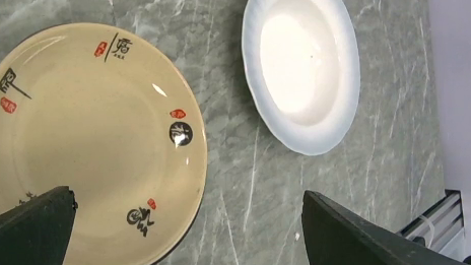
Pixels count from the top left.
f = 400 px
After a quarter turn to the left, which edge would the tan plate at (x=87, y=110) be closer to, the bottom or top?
bottom
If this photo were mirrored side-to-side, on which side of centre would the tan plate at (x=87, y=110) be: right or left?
right
